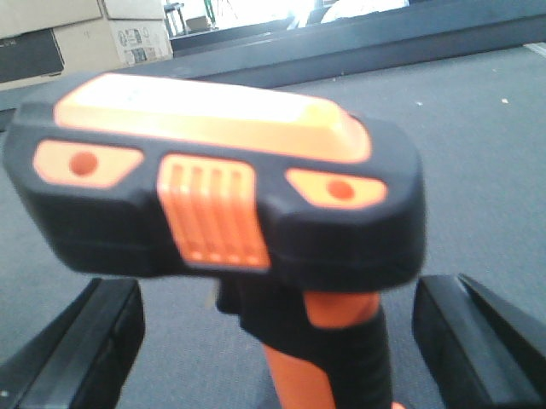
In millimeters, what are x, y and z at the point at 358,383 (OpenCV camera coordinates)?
(31, 69, 153)

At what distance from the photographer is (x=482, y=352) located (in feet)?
0.27

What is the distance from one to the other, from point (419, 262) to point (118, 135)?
81mm

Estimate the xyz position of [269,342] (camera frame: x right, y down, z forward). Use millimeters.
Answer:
(-1, 52, 145)

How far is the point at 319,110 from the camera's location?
118 mm

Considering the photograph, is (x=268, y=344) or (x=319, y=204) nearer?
(x=319, y=204)

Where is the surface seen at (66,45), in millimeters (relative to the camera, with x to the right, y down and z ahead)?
(-378, -267, 784)

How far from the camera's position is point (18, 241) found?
44.9cm

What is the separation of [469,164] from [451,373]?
34.6 centimetres

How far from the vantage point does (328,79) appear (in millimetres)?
711

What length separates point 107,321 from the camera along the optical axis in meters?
0.09

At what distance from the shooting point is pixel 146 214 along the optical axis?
0.10m

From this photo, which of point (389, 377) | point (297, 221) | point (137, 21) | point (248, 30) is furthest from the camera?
point (248, 30)

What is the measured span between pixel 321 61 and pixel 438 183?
0.39m

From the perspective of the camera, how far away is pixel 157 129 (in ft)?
0.35

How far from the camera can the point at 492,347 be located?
8.2cm

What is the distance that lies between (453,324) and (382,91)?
1.843ft

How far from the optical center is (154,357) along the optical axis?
27.5 cm

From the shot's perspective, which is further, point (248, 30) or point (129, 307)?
point (248, 30)

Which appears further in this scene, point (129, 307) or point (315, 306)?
point (315, 306)

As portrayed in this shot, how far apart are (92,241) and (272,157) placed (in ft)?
0.16

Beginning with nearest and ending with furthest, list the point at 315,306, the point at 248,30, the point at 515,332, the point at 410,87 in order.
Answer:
the point at 515,332
the point at 315,306
the point at 410,87
the point at 248,30

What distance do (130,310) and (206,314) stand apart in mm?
205
